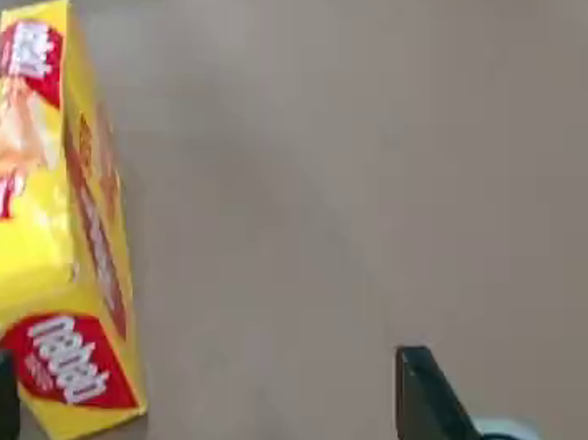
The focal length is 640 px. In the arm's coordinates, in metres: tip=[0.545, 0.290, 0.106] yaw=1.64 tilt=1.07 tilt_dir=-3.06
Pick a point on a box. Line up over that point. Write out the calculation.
Box: at (48, 225)
Spot straight below the gripper: below the picture
Gap right in the picture ≈ -0.056 m
Gap up in the picture ≈ 0.055 m
Picture right, in the arm's axes = (cos(yaw), sin(yaw)) = (cos(1.64), sin(1.64)) = (-0.069, 0.998)
Picture up, in the arm's axes = (-sin(yaw), cos(yaw)) = (-0.998, -0.069)
Move = gap right · picture right + gap up · picture up = -0.056 · (-0.069, 0.998) + 0.055 · (-0.998, -0.069) = (-0.051, -0.060) m
Target = tip + move = (0.545, 0.290) + (-0.051, -0.060) = (0.494, 0.230) m
Distance to move = √((-0.051)² + (-0.060)²) = 0.079 m
Lined up to begin with (within 0.02 m)? 0.079 ≥ 0.02, so no
